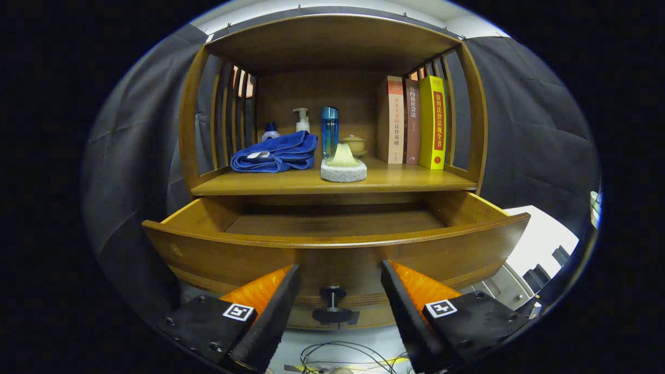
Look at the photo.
Operator: Let me know the depth of the pulled-out drawer seen at (332, 255). Use a full sentence.
Robot: The estimated depth of the pulled-out drawer seen at (332, 255) from the camera is 12.9 cm.
Operator: What depth does the camera see the point at (334, 157) at? Use a full sentence.
Robot: The distance between the camera and the point at (334, 157) comes out to 29.9 cm.
Operator: Give the depth of the blue towel seen at (276, 152) relative to the camera. Use a full sentence.
Robot: Relative to the camera, the blue towel seen at (276, 152) sits at a depth of 38.9 cm.
